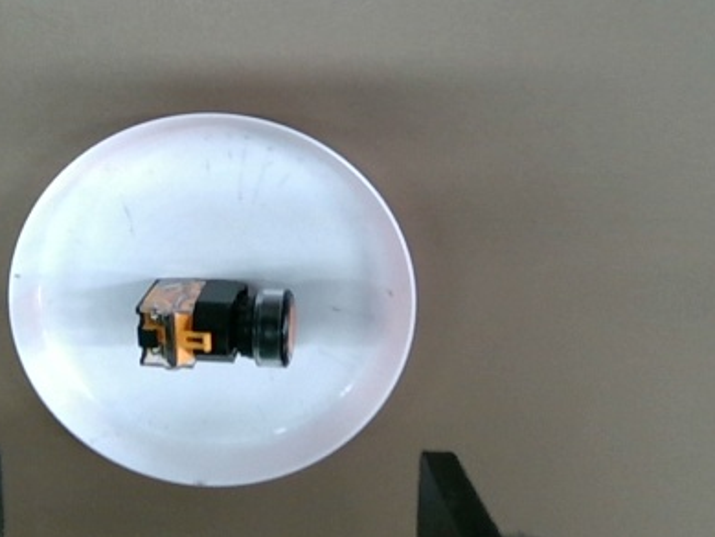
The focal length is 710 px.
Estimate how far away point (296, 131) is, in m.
0.320
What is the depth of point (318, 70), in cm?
31.3
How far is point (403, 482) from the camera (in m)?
0.372
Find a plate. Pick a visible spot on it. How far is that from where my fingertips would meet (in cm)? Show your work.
Where the fingertips would meet: at (217, 468), depth ≈ 16.4 cm
Plate: at (192, 195), depth ≈ 32.6 cm
Forward = object depth - fingertip depth = 32.6 - 16.4 = 16.2 cm
Right of the fingertips ≈ -2.2 cm
Down from the fingertips ≈ -6.6 cm
Total distance = √(forward² + right² + down²) = √(16.2² + (-2.2)² + (-6.6)²) = 17.6 cm
